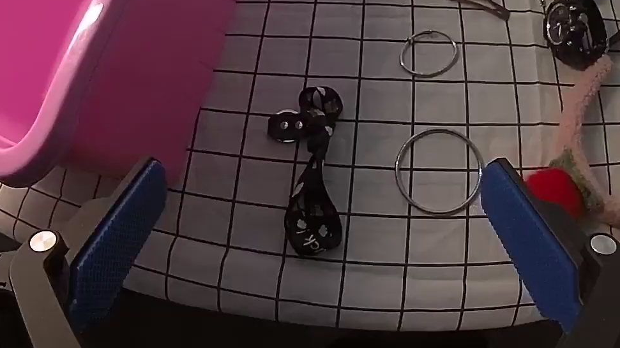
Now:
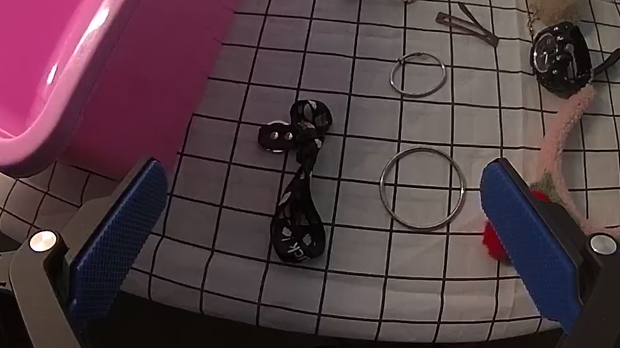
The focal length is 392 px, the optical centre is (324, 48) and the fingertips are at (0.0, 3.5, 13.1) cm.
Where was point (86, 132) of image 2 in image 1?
[86, 134]
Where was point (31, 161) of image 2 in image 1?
[31, 167]
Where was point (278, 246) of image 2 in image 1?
[294, 239]
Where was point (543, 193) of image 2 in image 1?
[564, 171]
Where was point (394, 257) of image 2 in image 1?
[413, 244]
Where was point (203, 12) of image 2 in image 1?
[203, 3]
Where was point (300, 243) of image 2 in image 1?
[316, 234]
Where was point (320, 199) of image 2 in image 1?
[334, 188]
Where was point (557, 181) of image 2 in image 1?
[578, 158]
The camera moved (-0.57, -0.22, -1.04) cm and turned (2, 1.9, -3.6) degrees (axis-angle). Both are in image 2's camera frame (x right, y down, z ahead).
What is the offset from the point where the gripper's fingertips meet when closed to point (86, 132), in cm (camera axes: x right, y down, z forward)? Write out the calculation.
In image 1: (86, 134)
Lens distortion: large, but it mostly cancels out here
Corrected for the turn = (86, 134) rotated by (-2, -1.9, 3.6) degrees = (60, 134)
Disparity in x = 60 - 86 = -26 px
Pixels from centre = 60 - 324 = -264 px
Depth = (focal length * move right - pixels from centre * move ahead) / disparity = (392 * (-0.57) - (-264) * (-1.04)) / (-26) = (-223.44 - 274.56) / (-26) = -498 / (-26) = 19.2 cm
Right of the camera ~ -13.7 cm
Down from the camera ~ 4.9 cm
From the fingertips = (right, down, depth) - fingertips = (-13.7, 4.9, 19.2) - (0.0, 3.5, 13.1) = (-13.7, 1.4, 6.1) cm
Is that point where the fingertips would close? no
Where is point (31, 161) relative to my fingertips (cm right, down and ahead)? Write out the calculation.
In image 1: (31, 167)
Lens distortion: too large to triangulate
Estimated depth ~ 13.7 cm
Right of the camera ~ -13.4 cm
Down from the camera ~ 5.2 cm
From the fingertips = (right, down, depth) - fingertips = (-13.4, 5.2, 13.7) - (0.0, 3.5, 13.1) = (-13.4, 1.7, 0.6) cm
Is that point where the fingertips would close? no
